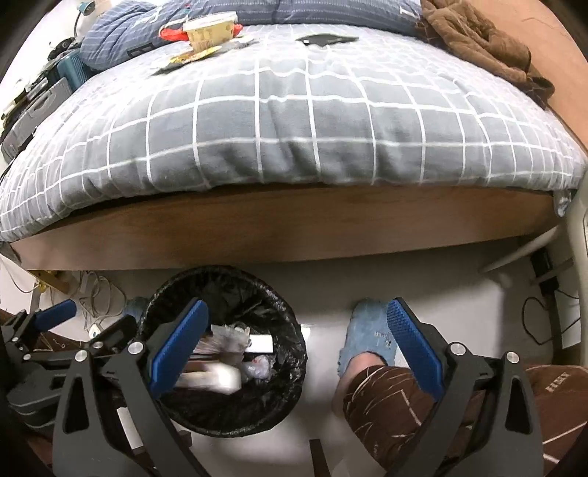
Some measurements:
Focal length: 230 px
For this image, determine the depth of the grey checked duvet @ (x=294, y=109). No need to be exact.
roughly 15cm
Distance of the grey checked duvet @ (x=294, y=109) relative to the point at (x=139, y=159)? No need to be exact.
roughly 14cm
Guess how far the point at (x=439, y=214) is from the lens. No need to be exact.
roughly 28cm
